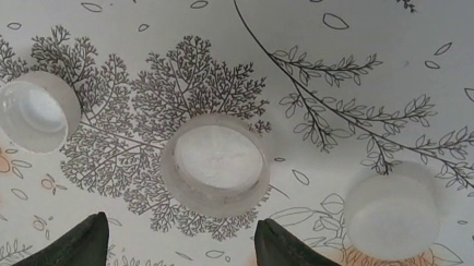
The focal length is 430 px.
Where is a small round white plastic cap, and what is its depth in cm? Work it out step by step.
Position in the image: (393, 220)
Opposite edges: (387, 175), (397, 259)
Apparent span = √((397 − 387)² + (259 − 175)²) = 85 px
Physical span ≈ 3.3 cm
Depth = focal length × physical span / apparent span = 430 × 3.3 / 85 = 16.7 cm
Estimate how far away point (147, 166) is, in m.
0.181
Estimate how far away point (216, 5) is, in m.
0.140
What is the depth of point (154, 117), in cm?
16.8
